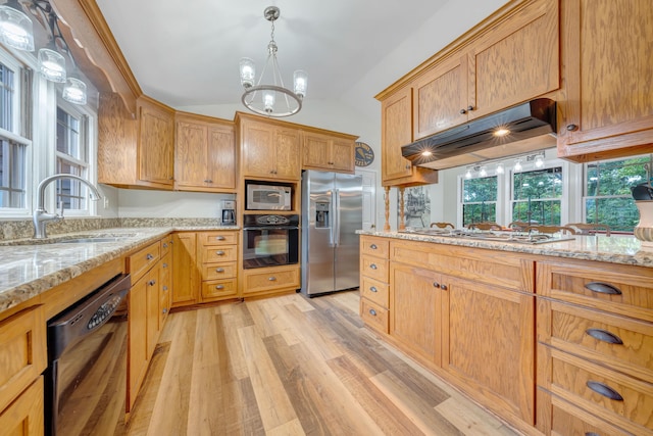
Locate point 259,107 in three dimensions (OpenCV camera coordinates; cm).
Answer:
(-101, -166, 359)

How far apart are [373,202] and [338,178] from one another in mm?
1517

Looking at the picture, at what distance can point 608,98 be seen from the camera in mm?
1114

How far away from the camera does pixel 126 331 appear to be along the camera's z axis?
1.11 metres

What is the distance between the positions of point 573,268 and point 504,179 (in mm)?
4441

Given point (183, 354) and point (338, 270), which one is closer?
point (183, 354)

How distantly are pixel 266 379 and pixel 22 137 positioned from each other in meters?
2.22

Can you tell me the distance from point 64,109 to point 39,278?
7.92 feet

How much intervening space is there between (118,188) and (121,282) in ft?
8.36

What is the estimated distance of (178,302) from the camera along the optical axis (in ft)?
8.52

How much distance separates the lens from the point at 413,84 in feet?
6.61

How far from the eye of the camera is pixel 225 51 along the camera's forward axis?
7.76 ft

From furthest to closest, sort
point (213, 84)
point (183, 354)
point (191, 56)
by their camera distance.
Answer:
point (213, 84), point (191, 56), point (183, 354)

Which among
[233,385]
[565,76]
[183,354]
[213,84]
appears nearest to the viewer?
[565,76]

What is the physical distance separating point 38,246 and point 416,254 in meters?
2.11

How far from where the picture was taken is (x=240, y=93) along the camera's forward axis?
312 centimetres

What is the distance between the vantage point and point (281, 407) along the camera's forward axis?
132 centimetres

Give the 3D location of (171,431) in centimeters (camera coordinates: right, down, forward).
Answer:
(-76, 105, 117)

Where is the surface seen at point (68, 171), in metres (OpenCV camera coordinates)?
(-2.28, -0.41, 2.11)

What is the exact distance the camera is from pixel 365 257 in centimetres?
219

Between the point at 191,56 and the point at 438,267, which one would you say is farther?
the point at 191,56

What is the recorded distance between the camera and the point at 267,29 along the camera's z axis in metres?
2.18
